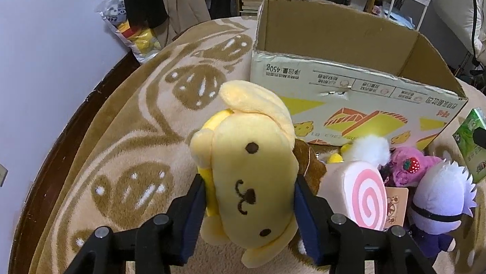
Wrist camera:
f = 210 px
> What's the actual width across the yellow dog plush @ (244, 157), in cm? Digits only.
5.0
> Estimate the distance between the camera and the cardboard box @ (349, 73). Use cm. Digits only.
14.4
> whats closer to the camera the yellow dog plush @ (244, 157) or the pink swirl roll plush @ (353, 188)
yellow dog plush
